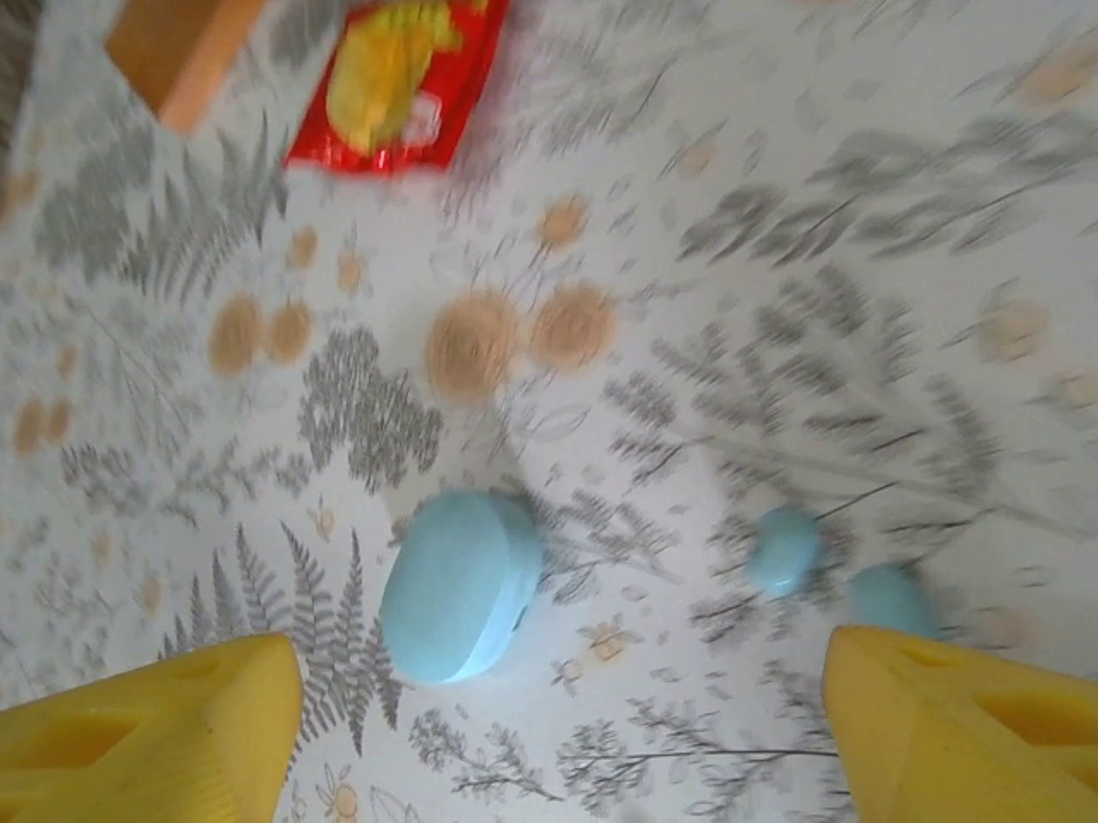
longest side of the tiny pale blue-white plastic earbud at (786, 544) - 2 centimeters
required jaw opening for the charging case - 4 centimeters
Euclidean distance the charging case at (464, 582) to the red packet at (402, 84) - 20 centimeters
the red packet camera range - 26 centimeters
